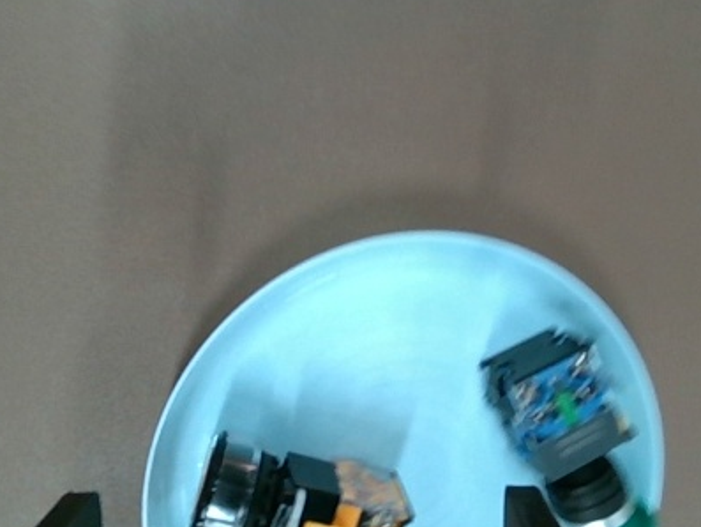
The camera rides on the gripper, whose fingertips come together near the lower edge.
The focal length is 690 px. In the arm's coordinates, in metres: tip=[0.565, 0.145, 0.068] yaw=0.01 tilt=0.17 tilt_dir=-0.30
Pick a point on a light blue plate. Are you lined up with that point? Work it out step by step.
Light blue plate: at (350, 358)
Going straight down, the gripper lands at: (286, 397)
Error right in the picture ≈ 0.023 m
Error up in the picture ≈ 0.013 m
Picture right, in the arm's axes = (cos(yaw), sin(yaw)) = (cos(0.01), sin(0.01)) = (1.000, 0.010)
Picture up, in the arm's axes = (-sin(yaw), cos(yaw)) = (-0.010, 1.000)
Move = error right × picture right + error up × picture up = 0.023 × (1.000, 0.010) + 0.013 × (-0.010, 1.000) = (0.023, 0.013) m
New position = tip + move = (0.565, 0.145) + (0.023, 0.013) = (0.588, 0.158) m
Distance to move = √(0.023² + 0.013²) = 0.026 m
Lined up (within 0.02 m)? 0.026 ≥ 0.02, so no
